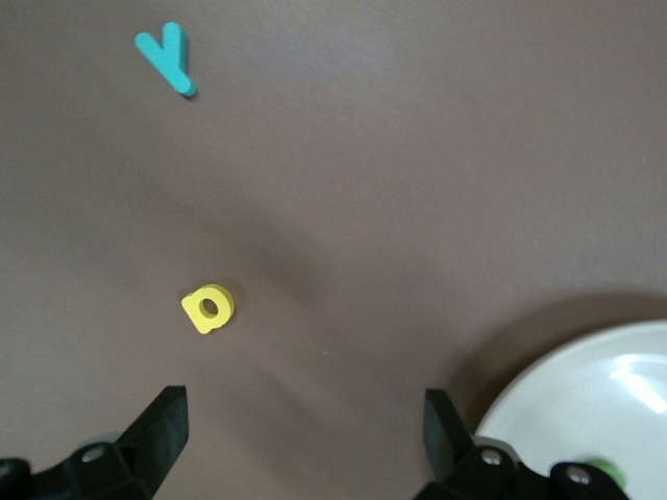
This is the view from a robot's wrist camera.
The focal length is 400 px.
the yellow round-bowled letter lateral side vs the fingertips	left
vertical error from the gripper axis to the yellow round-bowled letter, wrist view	up: 19 millimeters
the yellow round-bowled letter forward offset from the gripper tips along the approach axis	71 millimeters
